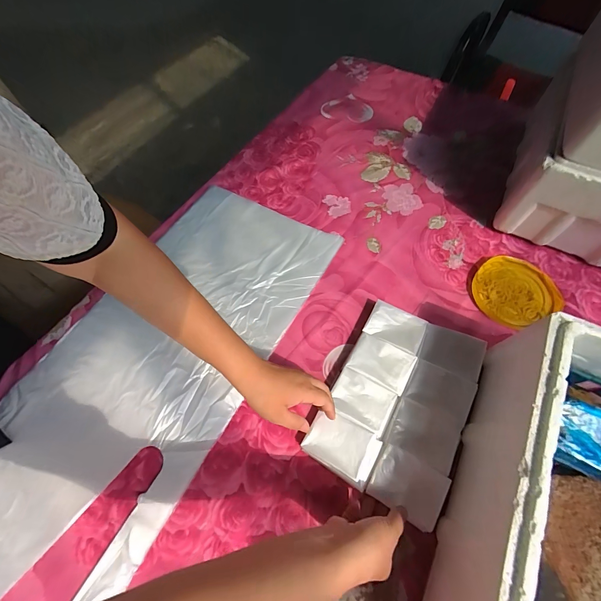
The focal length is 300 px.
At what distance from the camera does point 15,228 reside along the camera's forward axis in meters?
0.217

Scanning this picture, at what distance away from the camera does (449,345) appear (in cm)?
44.6

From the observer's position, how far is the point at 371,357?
1.471ft

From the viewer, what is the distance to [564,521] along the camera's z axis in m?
0.304

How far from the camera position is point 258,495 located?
0.394 meters

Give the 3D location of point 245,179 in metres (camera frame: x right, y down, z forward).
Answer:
(-0.117, -0.258, 0.643)

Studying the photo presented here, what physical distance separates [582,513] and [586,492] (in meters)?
0.024

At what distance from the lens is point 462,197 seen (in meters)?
0.605

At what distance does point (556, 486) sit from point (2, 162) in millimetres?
558

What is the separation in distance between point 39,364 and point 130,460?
217mm

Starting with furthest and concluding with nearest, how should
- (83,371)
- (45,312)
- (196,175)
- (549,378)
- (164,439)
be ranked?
(196,175) > (45,312) > (83,371) > (164,439) > (549,378)

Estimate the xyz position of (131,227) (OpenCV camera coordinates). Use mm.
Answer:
(-166, -71, 296)

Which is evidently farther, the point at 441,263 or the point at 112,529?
the point at 441,263

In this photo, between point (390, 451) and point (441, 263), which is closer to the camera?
point (390, 451)

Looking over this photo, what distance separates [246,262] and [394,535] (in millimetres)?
441

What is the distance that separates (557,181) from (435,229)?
0.183 meters

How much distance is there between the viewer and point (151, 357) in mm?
480

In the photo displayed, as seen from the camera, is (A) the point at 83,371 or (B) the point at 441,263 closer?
(A) the point at 83,371

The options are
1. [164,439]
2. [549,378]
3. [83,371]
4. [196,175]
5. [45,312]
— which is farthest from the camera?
[196,175]

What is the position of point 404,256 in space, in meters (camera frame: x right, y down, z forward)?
(0.191, -0.081, 0.552)

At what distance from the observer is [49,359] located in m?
0.472

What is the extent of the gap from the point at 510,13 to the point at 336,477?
1.551 metres

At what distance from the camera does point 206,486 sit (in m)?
0.398
